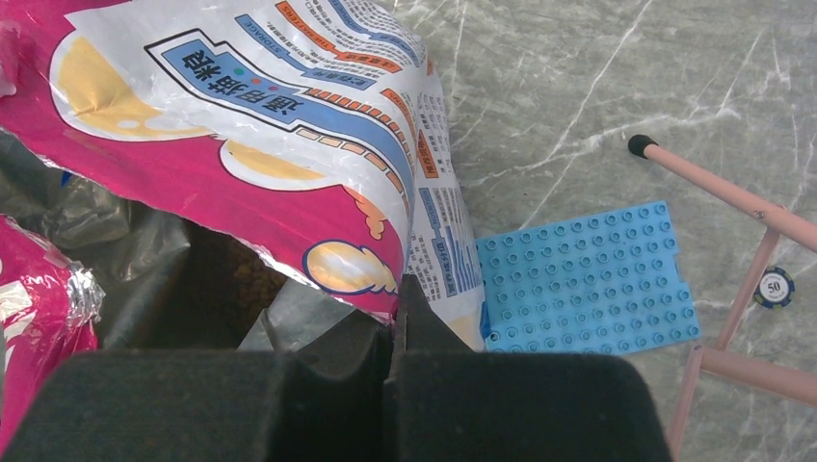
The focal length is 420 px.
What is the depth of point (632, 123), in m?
0.411
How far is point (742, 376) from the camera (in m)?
0.300
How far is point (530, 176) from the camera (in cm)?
40.5
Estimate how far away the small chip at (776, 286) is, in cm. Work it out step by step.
Real size ≈ 3.9 cm
Edges: (767, 307), (784, 271)
Size in pixels = √((784 − 767)² + (307 − 271)²) = 40 px
Depth = focal length × real size ÷ size in pixels = 420 × 3.9 ÷ 40 = 41.0 cm
